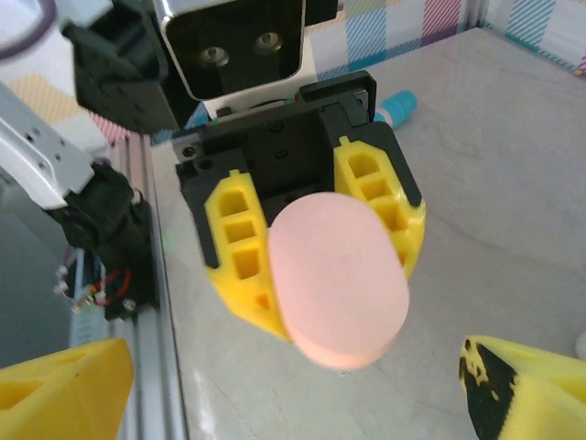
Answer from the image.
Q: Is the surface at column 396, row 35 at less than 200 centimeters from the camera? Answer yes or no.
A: yes
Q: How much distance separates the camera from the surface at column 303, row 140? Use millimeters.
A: The camera is 161 millimeters from the surface at column 303, row 140.
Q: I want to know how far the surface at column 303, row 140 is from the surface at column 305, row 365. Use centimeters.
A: That's roughly 28.3 centimeters.
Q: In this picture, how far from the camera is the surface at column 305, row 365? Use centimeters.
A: Maybe 37.4 centimeters.
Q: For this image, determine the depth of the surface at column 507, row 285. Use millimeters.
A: Depth: 385 millimeters.
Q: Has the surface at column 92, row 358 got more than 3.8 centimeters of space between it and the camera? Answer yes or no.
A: yes
